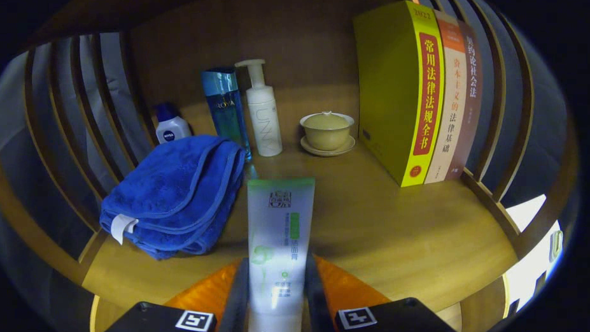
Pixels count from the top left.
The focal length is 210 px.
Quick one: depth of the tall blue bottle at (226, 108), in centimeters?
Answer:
Around 28.5 cm
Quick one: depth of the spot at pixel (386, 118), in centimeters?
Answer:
Around 27.1 cm
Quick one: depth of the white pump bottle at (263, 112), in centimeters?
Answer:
Around 31.2 cm
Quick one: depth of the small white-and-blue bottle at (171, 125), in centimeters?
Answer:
Around 31.2 cm
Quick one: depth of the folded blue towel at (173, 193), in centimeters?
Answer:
Around 18.7 cm
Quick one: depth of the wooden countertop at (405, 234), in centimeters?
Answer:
Around 18.8 cm
